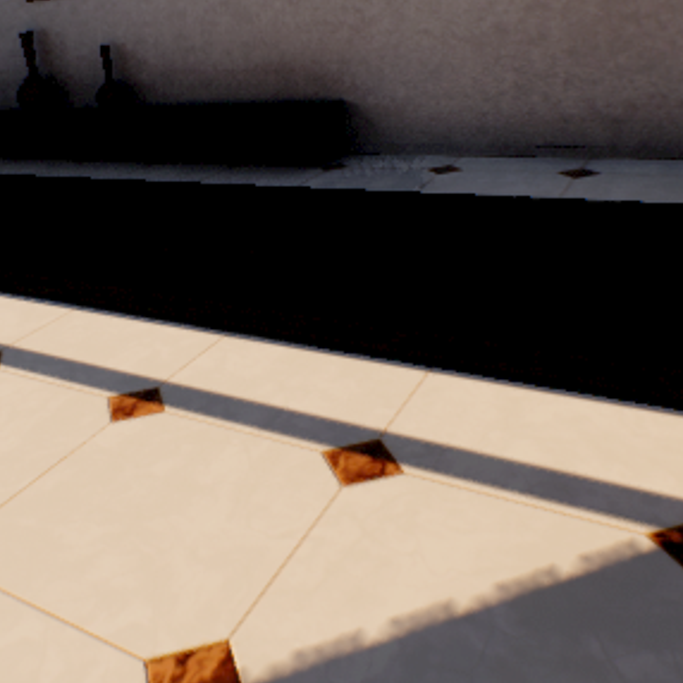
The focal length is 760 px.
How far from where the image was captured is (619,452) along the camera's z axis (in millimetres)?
2061

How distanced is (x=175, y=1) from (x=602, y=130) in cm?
314

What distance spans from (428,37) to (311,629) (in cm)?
417

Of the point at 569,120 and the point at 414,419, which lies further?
the point at 569,120

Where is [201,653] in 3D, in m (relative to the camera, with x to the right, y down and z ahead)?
(-0.28, 0.58, 1.50)

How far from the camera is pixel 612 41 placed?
14.7 ft

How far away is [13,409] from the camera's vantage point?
7.65ft

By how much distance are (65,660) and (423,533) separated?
794 mm

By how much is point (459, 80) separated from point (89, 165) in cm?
287

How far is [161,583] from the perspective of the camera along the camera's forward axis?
166 centimetres

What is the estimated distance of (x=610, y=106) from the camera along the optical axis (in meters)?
4.62

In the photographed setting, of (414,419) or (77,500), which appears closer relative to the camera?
(77,500)

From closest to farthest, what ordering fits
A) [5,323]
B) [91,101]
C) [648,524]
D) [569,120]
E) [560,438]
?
[648,524] → [560,438] → [5,323] → [569,120] → [91,101]

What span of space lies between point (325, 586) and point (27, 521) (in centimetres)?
76

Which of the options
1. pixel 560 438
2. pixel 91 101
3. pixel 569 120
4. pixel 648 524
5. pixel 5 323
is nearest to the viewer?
pixel 648 524

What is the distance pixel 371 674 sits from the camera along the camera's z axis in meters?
1.47

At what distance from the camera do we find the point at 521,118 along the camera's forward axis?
484 cm

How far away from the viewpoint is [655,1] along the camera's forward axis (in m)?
4.30

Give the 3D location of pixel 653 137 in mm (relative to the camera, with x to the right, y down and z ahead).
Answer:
(1730, -1196, 4612)

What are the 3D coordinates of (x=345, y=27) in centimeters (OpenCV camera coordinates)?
(1, -213, 501)

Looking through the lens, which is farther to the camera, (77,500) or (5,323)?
(5,323)

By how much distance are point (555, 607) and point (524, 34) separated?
12.7 ft

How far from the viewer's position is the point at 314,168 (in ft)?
16.6
